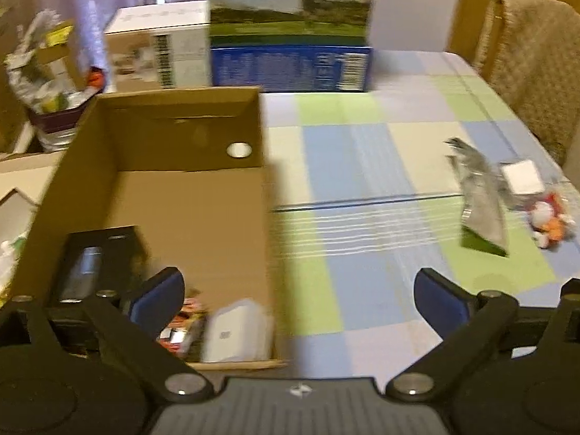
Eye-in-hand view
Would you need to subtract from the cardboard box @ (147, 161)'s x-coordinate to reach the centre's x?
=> No.
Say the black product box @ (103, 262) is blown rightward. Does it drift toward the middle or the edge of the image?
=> The middle.
